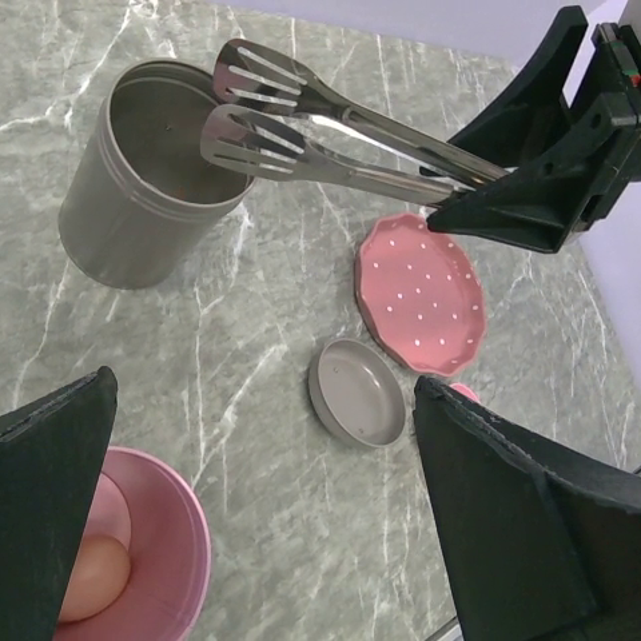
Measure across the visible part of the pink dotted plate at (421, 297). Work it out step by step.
Actual span: about 19.5 cm
Opposite edges: (381, 219), (457, 372)
Span in the image = sqrt((457 - 381)^2 + (372 - 219)^2) = 171 px
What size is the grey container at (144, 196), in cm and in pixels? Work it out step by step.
Actual span: about 17.8 cm
Opposite edges: (120, 287), (205, 72)
Span in the image = sqrt((205 - 120)^2 + (287 - 72)^2) = 231 px
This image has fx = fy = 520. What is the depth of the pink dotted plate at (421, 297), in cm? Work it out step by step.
Depth = focal length * actual span / span in the image = 520 * 19.5 / 171 = 59.3 cm
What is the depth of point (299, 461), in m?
0.481
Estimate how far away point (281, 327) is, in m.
0.511
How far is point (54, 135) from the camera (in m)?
0.443
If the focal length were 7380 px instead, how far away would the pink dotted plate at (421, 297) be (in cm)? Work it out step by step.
Depth = focal length * actual span / span in the image = 7380 * 19.5 / 171 = 841.6 cm
